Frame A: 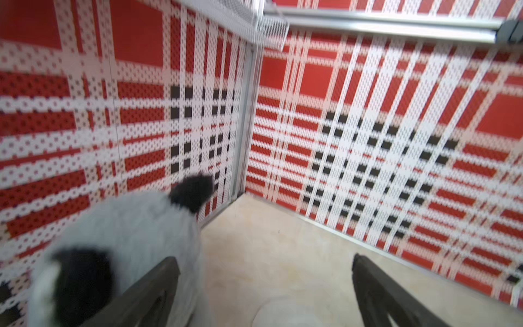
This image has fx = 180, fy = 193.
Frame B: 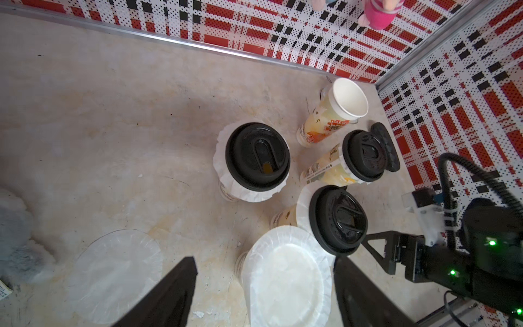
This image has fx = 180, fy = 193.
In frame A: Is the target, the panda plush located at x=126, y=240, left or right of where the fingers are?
Left

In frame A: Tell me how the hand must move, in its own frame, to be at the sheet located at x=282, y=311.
Right 2.9 centimetres / down 24.1 centimetres / forward 9.6 centimetres

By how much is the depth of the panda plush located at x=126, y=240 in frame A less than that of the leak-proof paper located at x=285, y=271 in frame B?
10.5 centimetres

